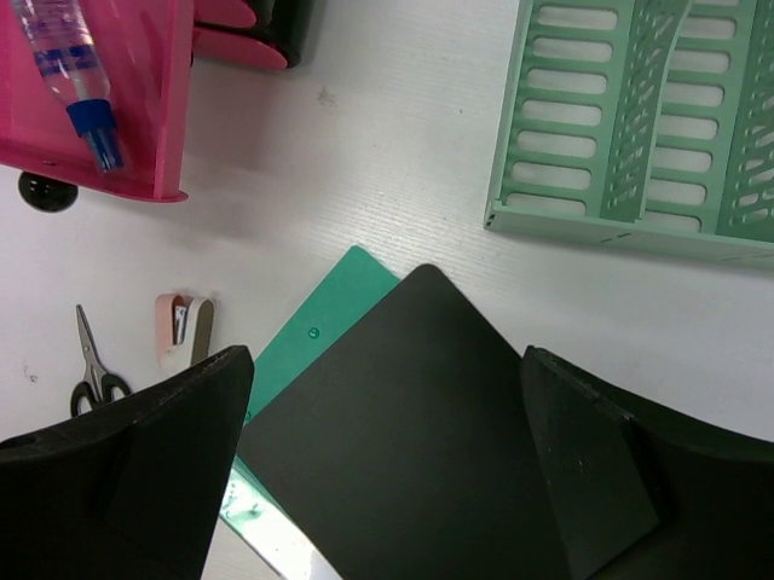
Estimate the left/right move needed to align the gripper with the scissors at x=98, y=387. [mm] Left by 247mm.
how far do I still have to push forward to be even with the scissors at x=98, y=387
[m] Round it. 0.12m.
